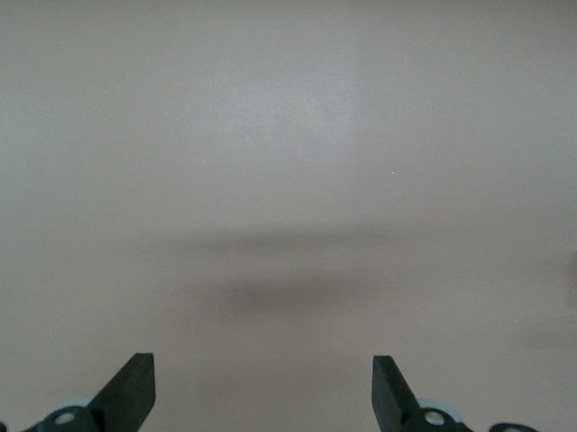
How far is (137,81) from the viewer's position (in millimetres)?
522

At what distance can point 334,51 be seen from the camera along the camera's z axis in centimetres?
51.8

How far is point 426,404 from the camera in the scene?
59.1 centimetres

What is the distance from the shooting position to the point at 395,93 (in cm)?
52.6

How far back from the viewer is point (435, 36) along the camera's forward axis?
1.692ft

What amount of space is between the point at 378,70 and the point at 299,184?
0.195 meters

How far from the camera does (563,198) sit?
0.548m

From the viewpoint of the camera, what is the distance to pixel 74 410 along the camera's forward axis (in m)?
0.105

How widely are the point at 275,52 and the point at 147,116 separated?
201 mm

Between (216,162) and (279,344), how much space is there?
29.6cm

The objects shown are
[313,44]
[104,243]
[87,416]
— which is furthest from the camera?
[104,243]

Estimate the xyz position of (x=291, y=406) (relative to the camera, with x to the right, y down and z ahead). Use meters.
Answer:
(0.005, 0.310, 0.593)

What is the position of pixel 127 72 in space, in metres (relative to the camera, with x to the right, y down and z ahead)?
(-0.225, -0.202, 0.520)

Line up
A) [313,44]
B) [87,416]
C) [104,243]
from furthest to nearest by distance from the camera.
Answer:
[104,243] → [313,44] → [87,416]

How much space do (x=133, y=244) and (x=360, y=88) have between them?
40.3cm

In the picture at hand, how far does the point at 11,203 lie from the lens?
1.789 feet

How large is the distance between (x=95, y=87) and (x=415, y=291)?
557 millimetres

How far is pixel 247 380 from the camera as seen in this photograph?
586 mm

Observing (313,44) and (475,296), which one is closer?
(313,44)

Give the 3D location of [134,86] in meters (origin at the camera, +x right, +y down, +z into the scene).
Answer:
(-0.217, -0.183, 0.523)

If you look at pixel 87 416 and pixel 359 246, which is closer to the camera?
pixel 87 416

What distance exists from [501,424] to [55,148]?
0.607 m
